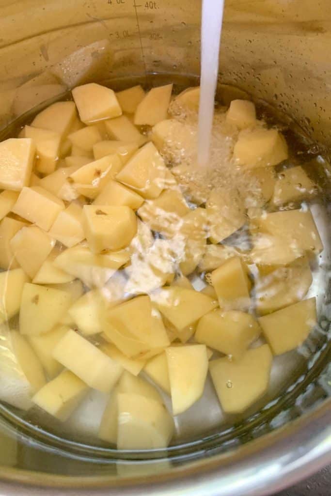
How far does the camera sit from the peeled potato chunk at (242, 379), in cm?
37.8 centimeters

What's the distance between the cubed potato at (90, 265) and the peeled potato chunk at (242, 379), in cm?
11.2 centimeters

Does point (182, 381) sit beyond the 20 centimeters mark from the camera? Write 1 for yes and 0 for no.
1

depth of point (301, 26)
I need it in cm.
41.8 centimeters

